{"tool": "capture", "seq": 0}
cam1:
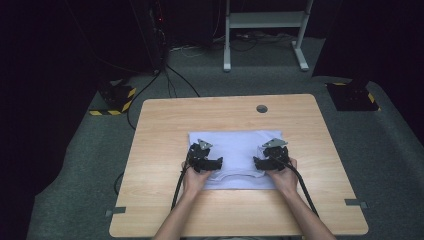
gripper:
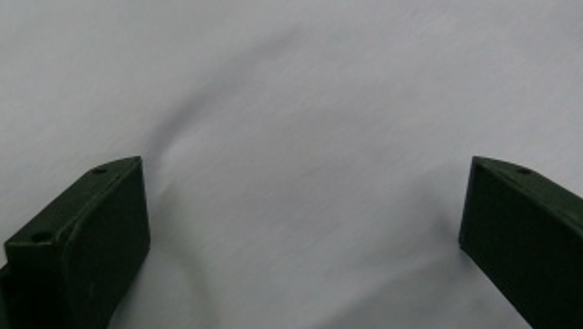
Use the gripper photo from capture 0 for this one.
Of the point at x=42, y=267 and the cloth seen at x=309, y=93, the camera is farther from the cloth seen at x=309, y=93.
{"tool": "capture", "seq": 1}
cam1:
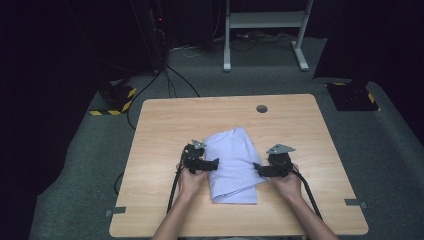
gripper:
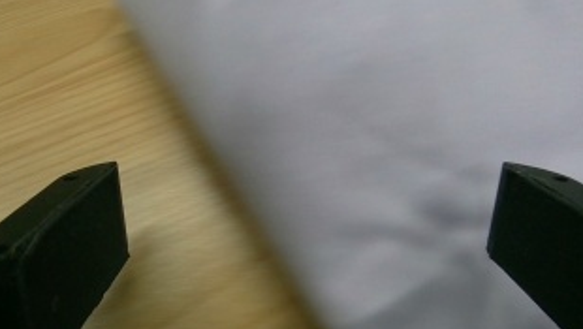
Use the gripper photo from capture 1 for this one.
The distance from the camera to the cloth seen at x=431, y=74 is 13.7 centimetres.
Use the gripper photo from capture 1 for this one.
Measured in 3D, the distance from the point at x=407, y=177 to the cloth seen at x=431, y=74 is 3.9 centimetres.
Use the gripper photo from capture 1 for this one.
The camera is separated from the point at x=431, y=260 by 11.1 centimetres.
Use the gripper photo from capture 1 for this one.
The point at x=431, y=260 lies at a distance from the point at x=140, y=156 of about 8.5 centimetres.
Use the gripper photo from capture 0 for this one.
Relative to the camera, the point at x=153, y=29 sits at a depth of 13.8 centimetres.
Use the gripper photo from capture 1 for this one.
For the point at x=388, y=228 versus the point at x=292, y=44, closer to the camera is the point at x=388, y=228.
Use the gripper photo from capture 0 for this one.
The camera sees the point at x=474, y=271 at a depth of 9.5 centimetres.
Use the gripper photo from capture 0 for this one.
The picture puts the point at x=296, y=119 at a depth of 12.4 centimetres.
